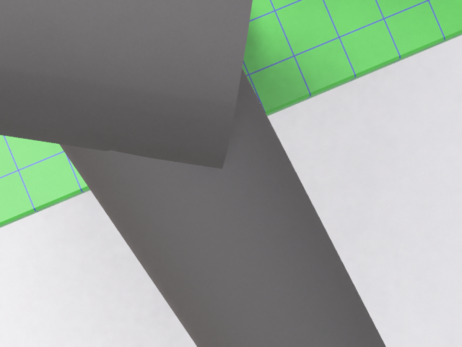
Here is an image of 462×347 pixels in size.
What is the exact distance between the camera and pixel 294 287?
0.50m

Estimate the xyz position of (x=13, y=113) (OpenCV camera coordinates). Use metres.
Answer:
(-0.077, -0.021, 0.416)

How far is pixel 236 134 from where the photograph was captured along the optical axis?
45.6 cm

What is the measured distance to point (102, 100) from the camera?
0.41 meters

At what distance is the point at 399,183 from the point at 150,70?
55.35 inches

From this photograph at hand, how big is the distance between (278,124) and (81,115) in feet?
4.48

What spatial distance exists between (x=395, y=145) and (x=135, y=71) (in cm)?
140.8

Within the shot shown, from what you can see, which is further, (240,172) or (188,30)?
(240,172)

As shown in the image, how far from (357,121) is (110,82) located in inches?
55.01

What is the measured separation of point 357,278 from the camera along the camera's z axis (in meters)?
1.76

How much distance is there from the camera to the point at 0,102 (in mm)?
412

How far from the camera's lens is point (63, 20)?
39.4 cm

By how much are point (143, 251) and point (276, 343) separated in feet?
0.25

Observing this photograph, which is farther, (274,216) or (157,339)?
(157,339)

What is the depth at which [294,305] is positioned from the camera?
1.660 feet

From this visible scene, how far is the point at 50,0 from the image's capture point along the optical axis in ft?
1.29

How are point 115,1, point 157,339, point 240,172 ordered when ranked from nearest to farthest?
1. point 115,1
2. point 240,172
3. point 157,339

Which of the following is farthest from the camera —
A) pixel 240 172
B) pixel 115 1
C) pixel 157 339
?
pixel 157 339

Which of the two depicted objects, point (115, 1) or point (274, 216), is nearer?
point (115, 1)

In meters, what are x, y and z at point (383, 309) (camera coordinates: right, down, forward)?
(0.230, 0.204, 1.763)

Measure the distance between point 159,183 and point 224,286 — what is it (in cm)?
6.3

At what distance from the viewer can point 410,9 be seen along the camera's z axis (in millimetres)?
889

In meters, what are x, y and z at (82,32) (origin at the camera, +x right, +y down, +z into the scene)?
(-0.050, -0.047, 0.395)
